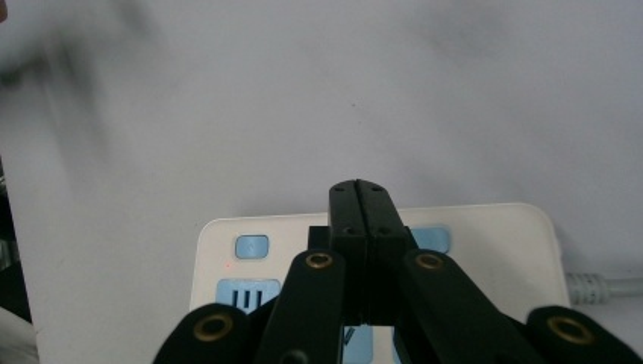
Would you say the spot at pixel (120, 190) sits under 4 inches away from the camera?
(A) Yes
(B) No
(B)

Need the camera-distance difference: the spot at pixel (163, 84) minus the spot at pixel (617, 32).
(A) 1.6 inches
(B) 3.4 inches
(B)

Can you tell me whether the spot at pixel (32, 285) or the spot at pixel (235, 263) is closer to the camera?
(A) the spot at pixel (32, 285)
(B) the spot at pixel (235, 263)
(B)

